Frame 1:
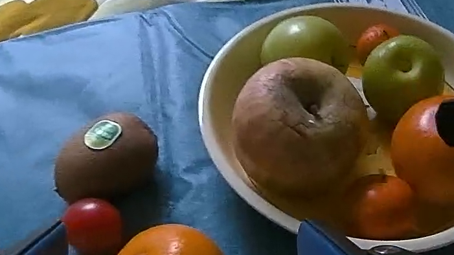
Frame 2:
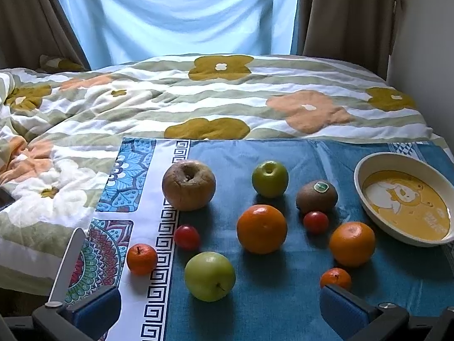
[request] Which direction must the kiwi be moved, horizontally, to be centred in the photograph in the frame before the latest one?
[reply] Right.
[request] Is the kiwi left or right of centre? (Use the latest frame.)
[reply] Right.
